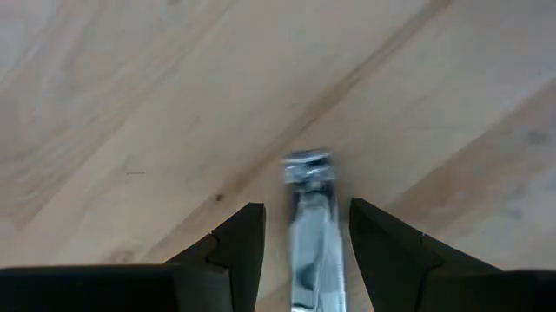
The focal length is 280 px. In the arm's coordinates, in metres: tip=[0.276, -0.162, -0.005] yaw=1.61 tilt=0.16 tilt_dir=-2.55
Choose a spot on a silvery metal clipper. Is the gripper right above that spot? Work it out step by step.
Silvery metal clipper: at (309, 230)
Where the gripper would land: (306, 208)
Offset right in the picture ~ 0.002 m
Offset up in the picture ~ -0.008 m
Picture right, in the arm's axes = (cos(yaw), sin(yaw)) = (cos(1.61), sin(1.61)) = (-0.039, 0.999)
Picture up, in the arm's axes = (-sin(yaw), cos(yaw)) = (-0.999, -0.039)
Move = offset right * picture right + offset up * picture up = 0.002 * (-0.039, 0.999) + (-0.008) * (-0.999, -0.039) = (0.008, 0.002) m
Goal = tip + move = (0.276, -0.162) + (0.008, 0.002) = (0.284, -0.160) m
Distance to move = sqrt(0.008**2 + 0.002**2) = 0.008 m
Lined up (within 0.02 m)? 0.008 < 0.02, so yes
